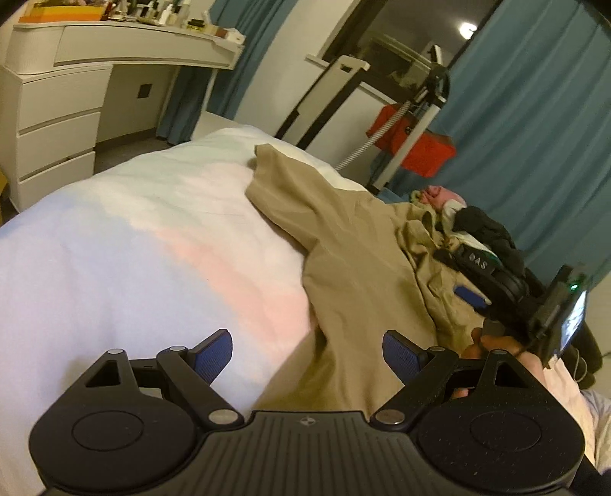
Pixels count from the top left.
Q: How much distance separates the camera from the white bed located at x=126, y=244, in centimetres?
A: about 19.8cm
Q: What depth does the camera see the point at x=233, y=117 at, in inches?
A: about 60.5in
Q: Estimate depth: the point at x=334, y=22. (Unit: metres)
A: about 1.138m
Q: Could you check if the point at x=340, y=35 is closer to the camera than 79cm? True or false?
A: false
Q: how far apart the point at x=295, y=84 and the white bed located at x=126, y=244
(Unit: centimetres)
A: about 158.3cm
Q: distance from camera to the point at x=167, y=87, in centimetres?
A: about 134.5cm
